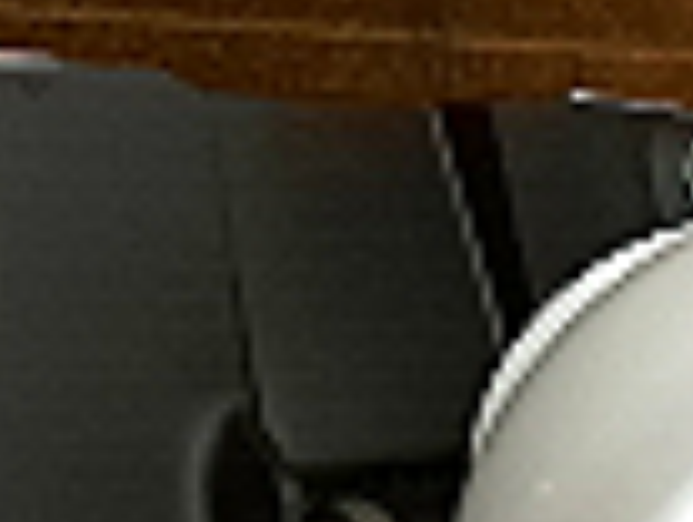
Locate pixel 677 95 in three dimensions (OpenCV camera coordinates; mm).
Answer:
(364, -181, 1032)

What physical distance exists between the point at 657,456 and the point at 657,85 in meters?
0.981

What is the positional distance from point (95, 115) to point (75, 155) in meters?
0.025

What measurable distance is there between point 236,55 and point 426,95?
7.53 inches

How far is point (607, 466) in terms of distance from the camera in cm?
11.6

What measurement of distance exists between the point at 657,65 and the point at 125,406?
79.6 centimetres

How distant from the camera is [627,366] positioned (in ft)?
0.426

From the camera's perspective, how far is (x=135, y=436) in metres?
0.425

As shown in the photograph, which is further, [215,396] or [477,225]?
[477,225]

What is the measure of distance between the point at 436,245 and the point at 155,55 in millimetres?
335

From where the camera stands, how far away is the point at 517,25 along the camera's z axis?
3.131 feet

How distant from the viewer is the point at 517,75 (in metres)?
0.947

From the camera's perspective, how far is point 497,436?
15.2 cm

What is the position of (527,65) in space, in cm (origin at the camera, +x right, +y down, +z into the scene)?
(18.3, -19.8, 95.3)

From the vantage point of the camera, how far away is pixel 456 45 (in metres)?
0.919

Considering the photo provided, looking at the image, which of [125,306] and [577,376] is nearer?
[577,376]

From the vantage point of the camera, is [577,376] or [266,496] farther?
[266,496]

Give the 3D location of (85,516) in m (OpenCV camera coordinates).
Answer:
(-0.119, 0.117, 0.405)

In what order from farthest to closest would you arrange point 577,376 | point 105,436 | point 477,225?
point 477,225
point 105,436
point 577,376

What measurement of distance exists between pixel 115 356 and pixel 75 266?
4.8 centimetres

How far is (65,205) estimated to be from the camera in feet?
1.466

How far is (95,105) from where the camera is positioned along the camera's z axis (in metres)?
0.468

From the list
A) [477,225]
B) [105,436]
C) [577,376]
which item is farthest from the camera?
[477,225]
